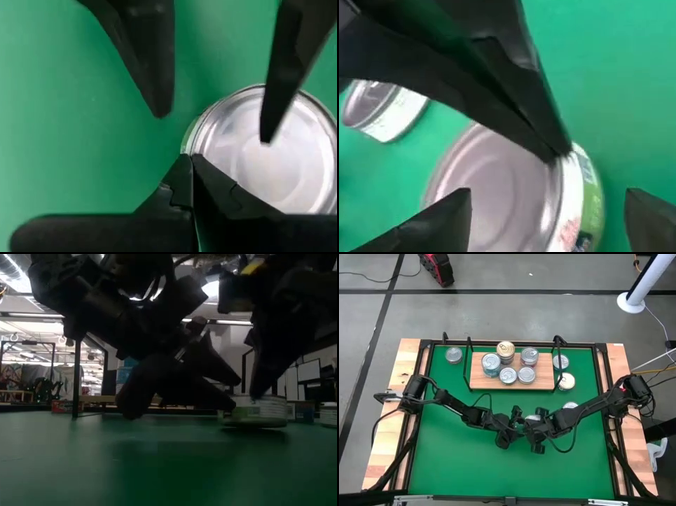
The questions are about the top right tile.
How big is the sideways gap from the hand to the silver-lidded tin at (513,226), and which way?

0.5 in to the left

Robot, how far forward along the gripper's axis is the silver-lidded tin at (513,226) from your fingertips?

0.3 in

